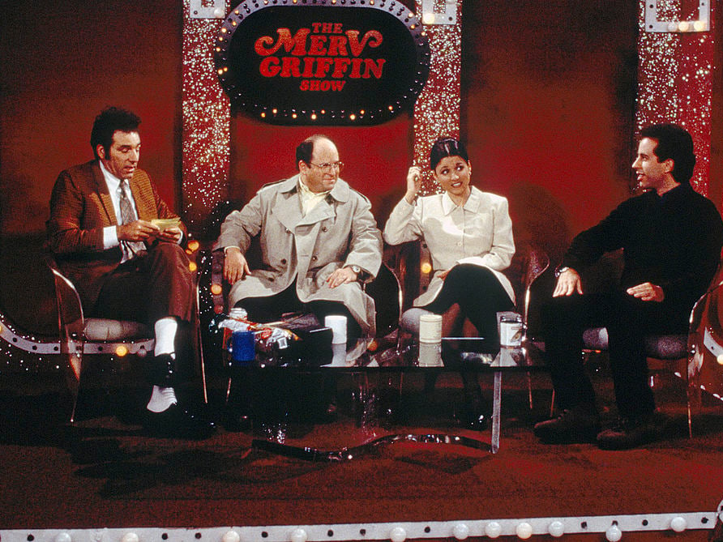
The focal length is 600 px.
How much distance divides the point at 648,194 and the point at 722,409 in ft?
4.19

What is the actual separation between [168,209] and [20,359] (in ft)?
4.12

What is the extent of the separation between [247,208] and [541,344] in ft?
6.20

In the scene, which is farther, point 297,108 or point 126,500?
point 297,108

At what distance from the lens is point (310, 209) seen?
366 cm

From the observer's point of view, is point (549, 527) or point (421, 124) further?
point (421, 124)

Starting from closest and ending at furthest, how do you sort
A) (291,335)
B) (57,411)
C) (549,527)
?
(549,527)
(291,335)
(57,411)

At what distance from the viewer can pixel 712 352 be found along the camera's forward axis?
3.57 metres

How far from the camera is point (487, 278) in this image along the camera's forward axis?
3.49 meters

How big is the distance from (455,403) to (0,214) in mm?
2921

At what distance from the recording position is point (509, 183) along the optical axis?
377 cm

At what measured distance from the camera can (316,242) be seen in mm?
3631

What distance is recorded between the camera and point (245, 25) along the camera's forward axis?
3682mm

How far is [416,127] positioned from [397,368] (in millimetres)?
1831

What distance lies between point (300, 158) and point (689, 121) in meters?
2.42

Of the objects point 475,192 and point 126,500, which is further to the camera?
point 475,192

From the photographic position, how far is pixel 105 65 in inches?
144

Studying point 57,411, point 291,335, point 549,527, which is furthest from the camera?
point 57,411

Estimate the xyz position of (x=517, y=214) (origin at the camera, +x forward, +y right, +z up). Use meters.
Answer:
(3.79, 1.00, 0.36)

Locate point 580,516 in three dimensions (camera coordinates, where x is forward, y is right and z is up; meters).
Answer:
(2.10, 0.78, -0.87)

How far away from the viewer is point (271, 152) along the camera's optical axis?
3.74m

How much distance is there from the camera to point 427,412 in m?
3.23

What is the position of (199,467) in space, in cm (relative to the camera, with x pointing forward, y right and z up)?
(249, -66, -81)
